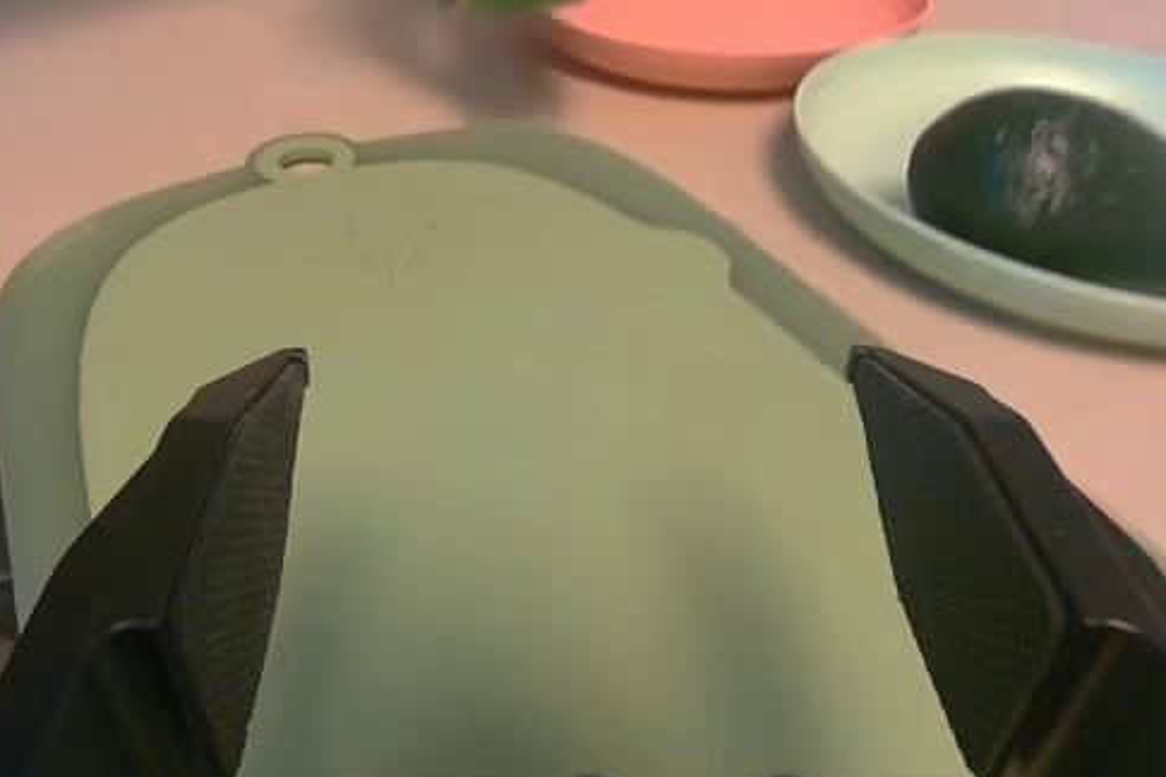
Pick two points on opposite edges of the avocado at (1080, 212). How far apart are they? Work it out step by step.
Physical size ≈ 4.7 cm
Edges: (1063, 271), (1111, 108)
Apparent size = sqrt((1111 - 1063)^2 + (271 - 108)^2) = 170 px
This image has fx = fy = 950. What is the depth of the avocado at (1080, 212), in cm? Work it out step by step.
Depth = focal length * physical size / apparent size = 950 * 4.7 / 170 = 26.3 cm
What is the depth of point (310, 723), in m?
0.165
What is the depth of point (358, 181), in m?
0.311
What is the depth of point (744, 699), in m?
0.171
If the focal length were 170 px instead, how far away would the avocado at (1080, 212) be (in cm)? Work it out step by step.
Depth = focal length * physical size / apparent size = 170 * 4.7 / 170 = 4.7 cm
